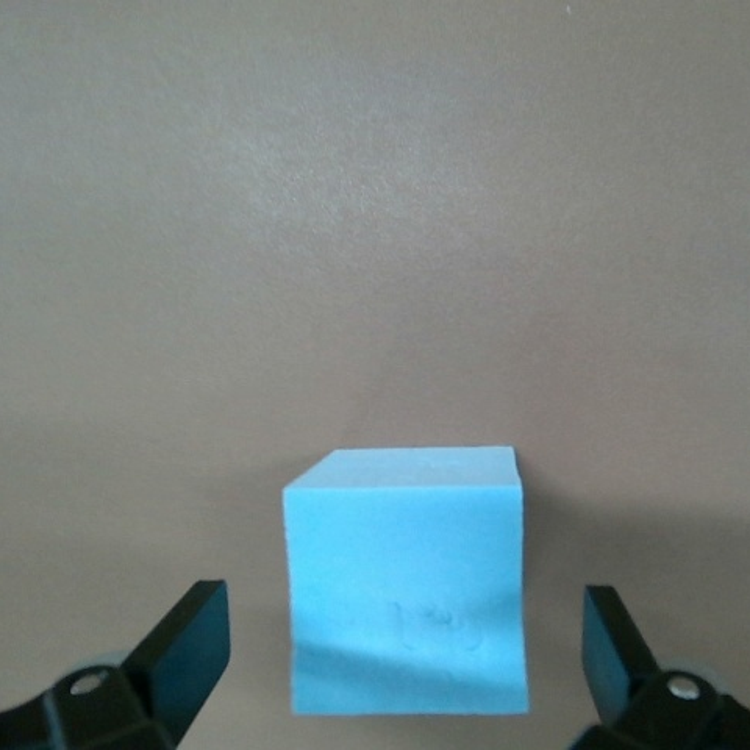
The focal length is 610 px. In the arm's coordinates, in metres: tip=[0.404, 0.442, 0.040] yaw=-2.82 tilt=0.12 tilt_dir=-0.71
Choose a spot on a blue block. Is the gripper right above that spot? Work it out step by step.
Blue block: pixel (408, 600)
Spot straight below the gripper: (411, 597)
Gap right in the image: about 0.002 m
Gap up in the image: about 0.006 m
Image right, in the arm's axes = (cos(yaw), sin(yaw)) = (cos(-2.82), sin(-2.82)) = (-0.949, -0.316)
Image up, in the arm's axes = (-sin(yaw), cos(yaw)) = (0.316, -0.949)
Move = gap right * image right + gap up * image up = 0.002 * (-0.949, -0.316) + 0.006 * (0.316, -0.949) = (0.000, -0.006) m
Target = tip + move = (0.404, 0.442) + (0.000, -0.006) = (0.404, 0.436) m
Distance to move = sqrt(0.000^2 + (-0.006)^2) = 0.006 m
Lined up (within 0.02 m)? 0.006 < 0.02, so yes
